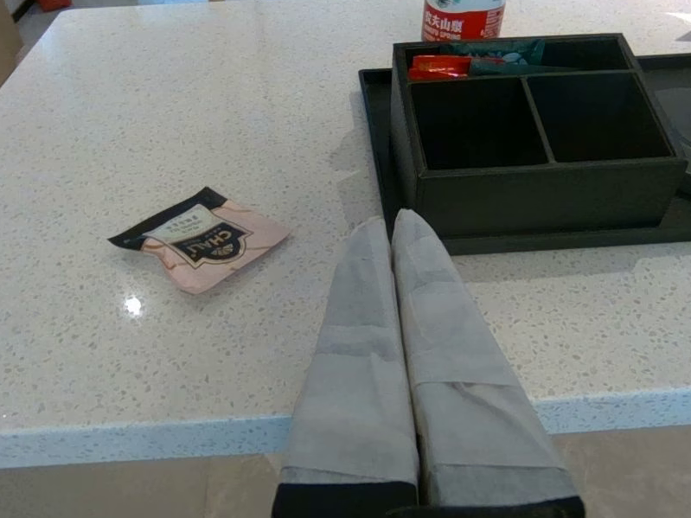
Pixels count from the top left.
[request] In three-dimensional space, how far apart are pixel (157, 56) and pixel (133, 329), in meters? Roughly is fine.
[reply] Approx. 0.38 m.
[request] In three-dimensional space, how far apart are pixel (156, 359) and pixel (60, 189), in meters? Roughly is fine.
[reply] Approx. 0.20 m.
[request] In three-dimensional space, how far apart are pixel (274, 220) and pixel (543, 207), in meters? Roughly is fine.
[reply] Approx. 0.18 m.
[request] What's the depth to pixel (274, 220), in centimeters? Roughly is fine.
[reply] Approx. 41 cm.
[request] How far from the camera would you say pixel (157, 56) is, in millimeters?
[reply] Approx. 603 mm.
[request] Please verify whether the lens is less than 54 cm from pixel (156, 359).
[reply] Yes.
